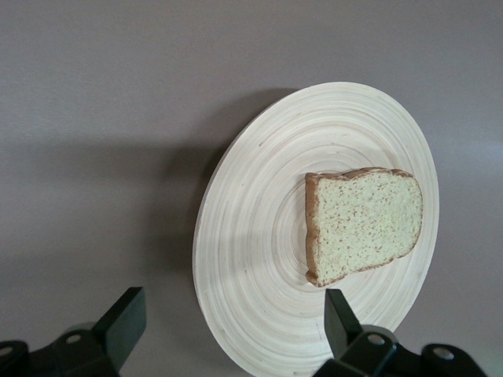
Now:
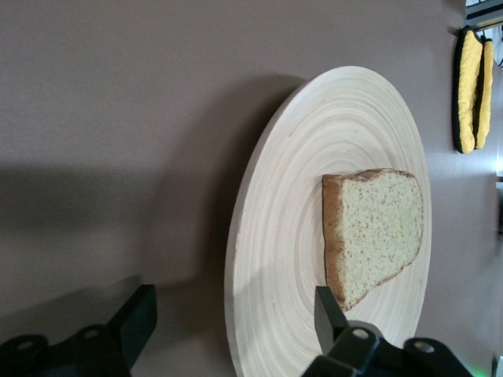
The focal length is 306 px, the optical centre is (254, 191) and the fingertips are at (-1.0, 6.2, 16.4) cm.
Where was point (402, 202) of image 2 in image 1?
[395, 199]
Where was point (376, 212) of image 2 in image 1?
[360, 207]
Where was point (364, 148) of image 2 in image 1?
[357, 149]
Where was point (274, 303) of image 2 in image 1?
[246, 270]
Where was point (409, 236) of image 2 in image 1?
[402, 231]
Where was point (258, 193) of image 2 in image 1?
[225, 189]
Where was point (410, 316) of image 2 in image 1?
[401, 303]
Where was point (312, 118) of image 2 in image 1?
[287, 129]
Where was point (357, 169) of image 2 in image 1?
[350, 167]
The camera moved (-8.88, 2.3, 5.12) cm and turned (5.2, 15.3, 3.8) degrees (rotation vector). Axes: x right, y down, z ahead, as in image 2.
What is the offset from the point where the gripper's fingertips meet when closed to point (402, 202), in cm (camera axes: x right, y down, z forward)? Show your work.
In image 1: (395, 199)
Lens distortion: small
Without the rotation = (395, 199) rotated by (-5.2, -15.3, -3.8) degrees = (306, 219)
Disparity in x = 306 - 402 = -96 px
Pixels from centre = 306 - 254 = 52 px
Depth = (focal length * move right - pixels from centre * move ahead) / disparity = (306 * (-8.88) - 52 * 5.12) / (-96) = (-2717.28 - 266.24) / (-96) = -2983.52 / (-96) = 31.1 cm
Right of the camera ~ 15.3 cm
Down from the camera ~ 1.1 cm
From the fingertips = (right, down, depth) - fingertips = (15.3, 1.1, 31.1) - (-1.0, 6.2, 16.4) = (16.3, -5.1, 14.7) cm
Between the fingers? no
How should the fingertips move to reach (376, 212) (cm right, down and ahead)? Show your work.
In image 1: (360, 207)
Lens distortion: small
Without the rotation = (360, 207) rotated by (-5.2, -15.3, -3.8) degrees = (277, 229)
Disparity in x = 277 - 376 = -99 px
Pixels from centre = 277 - 254 = 23 px
Depth = (focal length * move right - pixels from centre * move ahead) / disparity = (306 * (-8.88) - 23 * 5.12) / (-99) = (-2717.28 - 117.76) / (-99) = -2835.04 / (-99) = 28.6 cm
Right of the camera = (x - centre x) * depth / focal length = (376 - 254) * 28.6 / 306 = 11.4 cm
Down from the camera = (y - centre y) * depth / focal length = (212 - 191) * 28.6 / 306 = 2.0 cm
From the fingertips = (right, down, depth) - fingertips = (11.4, 2.0, 28.6) - (-1.0, 6.2, 16.4) = (12.4, -4.2, 12.2) cm
Between the fingers? no
